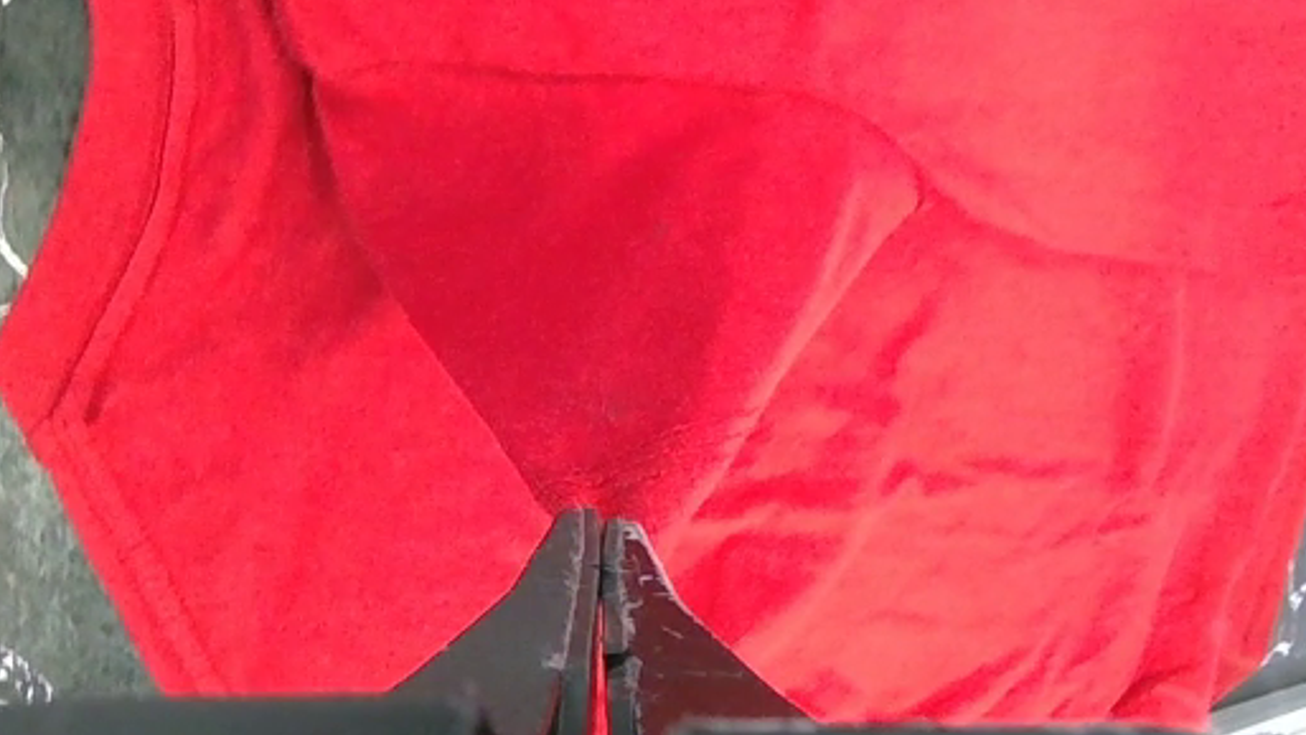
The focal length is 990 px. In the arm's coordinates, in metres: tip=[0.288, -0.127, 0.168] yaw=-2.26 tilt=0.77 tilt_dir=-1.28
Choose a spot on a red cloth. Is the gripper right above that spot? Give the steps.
Red cloth: at (750, 169)
Where the gripper would land: (347, 354)
Error right in the picture ≈ 0.122 m
Error up in the picture ≈ 0.052 m
Picture right, in the arm's axes = (cos(yaw), sin(yaw)) = (cos(-2.26), sin(-2.26)) = (-0.636, -0.772)
Picture up, in the arm's axes = (-sin(yaw), cos(yaw)) = (0.772, -0.636)
Move = error right × picture right + error up × picture up = 0.122 × (-0.636, -0.772) + 0.052 × (0.772, -0.636) = (-0.037, -0.127) m
Goal = tip + move = (0.288, -0.127) + (-0.037, -0.127) = (0.251, -0.254) m
Distance to move = √((-0.037)² + (-0.127)²) = 0.132 m
Lined up (within 0.02 m)? 0.132 ≥ 0.02, so no
